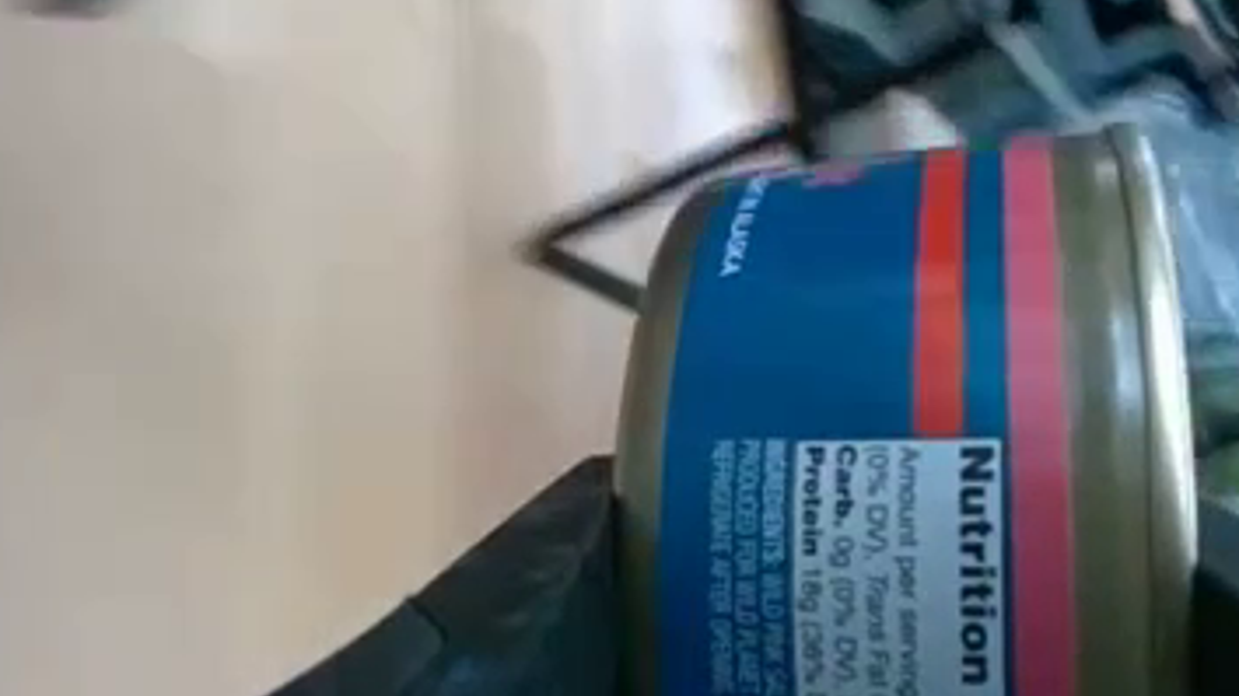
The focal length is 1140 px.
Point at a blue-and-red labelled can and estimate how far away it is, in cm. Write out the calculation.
Pixel: (908, 487)
Opposite edges: (624, 562), (1190, 543)
Size in pixels = √((1190 − 624)² + (562 − 543)²) = 566 px
True size ≈ 4.2 cm
Depth = focal length × true size / size in pixels = 1140 × 4.2 / 566 = 8.5 cm
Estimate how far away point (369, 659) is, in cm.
6.7
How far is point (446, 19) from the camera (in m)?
0.41
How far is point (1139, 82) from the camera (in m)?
3.21
